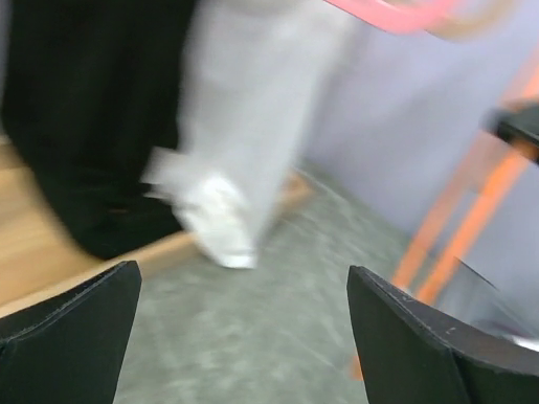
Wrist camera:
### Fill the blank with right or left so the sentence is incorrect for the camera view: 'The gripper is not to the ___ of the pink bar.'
left

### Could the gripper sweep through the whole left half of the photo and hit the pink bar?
no

